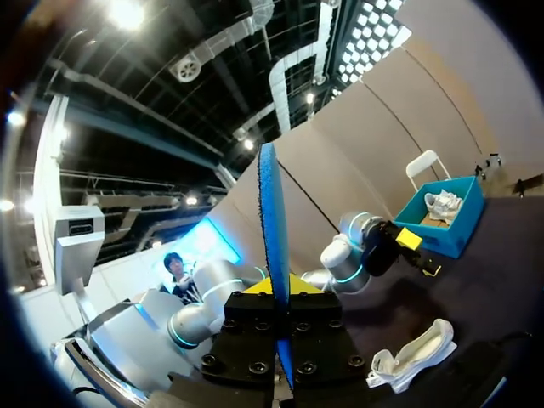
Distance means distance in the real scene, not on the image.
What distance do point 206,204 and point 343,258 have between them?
628.5 cm

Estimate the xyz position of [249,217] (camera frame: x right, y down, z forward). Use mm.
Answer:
(-409, 95, 2080)

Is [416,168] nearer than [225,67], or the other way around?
[416,168]

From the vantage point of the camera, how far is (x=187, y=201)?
567.5cm

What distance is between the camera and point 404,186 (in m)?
1.711

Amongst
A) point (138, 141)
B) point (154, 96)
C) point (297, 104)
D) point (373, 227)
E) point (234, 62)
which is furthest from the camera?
point (297, 104)

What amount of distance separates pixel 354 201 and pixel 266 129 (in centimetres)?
503.6

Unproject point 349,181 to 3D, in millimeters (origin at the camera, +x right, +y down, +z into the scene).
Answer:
(699, -295, 1809)

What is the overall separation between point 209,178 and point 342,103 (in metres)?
5.426

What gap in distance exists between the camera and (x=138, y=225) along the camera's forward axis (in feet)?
15.009

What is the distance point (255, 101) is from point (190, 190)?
3776 mm

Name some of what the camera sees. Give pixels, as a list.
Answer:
- blue insole (270, 213)
- white shoe (414, 350)
- dark tabletop (480, 285)
- teal shoebox (452, 239)

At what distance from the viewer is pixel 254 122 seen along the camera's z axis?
547.1 centimetres

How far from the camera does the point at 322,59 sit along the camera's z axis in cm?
415.4

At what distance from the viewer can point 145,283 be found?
6.766 feet

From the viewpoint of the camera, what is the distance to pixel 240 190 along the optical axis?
2009mm

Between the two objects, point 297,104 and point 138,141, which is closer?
point 138,141

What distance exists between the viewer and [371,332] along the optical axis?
460mm
